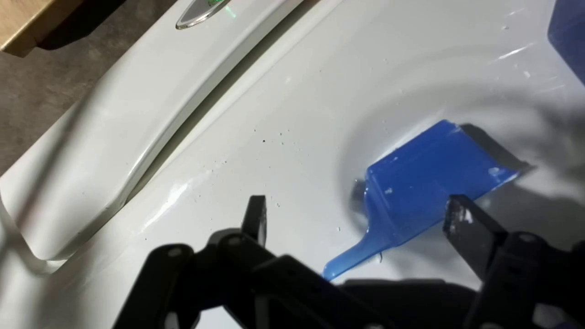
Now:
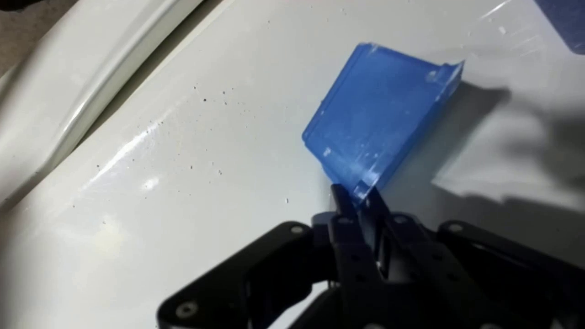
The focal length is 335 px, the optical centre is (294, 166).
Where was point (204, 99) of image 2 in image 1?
[263, 140]
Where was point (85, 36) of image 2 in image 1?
[143, 81]
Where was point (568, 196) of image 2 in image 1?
out of view
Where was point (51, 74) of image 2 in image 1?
[113, 116]
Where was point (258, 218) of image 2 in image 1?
[314, 244]
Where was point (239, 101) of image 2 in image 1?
[294, 141]
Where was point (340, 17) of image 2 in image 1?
[382, 66]
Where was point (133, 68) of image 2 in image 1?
[191, 110]
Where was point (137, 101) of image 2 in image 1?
[202, 142]
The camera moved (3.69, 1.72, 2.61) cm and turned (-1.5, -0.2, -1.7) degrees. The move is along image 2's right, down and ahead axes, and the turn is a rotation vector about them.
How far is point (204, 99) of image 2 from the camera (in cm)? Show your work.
In image 1: (263, 140)
Lens distortion: small
Without the rotation = (263, 140) rotated by (1.5, 0.2, 1.7) degrees = (265, 130)
Disparity in x = 265 - 204 = 61 px
Pixels from centre = 265 - 294 = -29 px
Depth = (focal length * move right - pixels from centre * move ahead) / disparity = (335 * 3.69 - (-29) * 2.61) / 61 = (1236.15 - (-75.69)) / 61 = 1311.84 / 61 = 21.5 cm
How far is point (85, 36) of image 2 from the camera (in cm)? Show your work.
In image 1: (143, 81)
Lens distortion: small
Without the rotation = (143, 81) rotated by (1.5, 0.2, 1.7) degrees = (146, 67)
Disparity in x = 146 - 85 = 61 px
Pixels from centre = 146 - 294 = -148 px
Depth = (focal length * move right - pixels from centre * move ahead) / disparity = (335 * 3.69 - (-148) * 2.61) / 61 = (1236.15 - (-386.28)) / 61 = 1622.43 / 61 = 26.6 cm
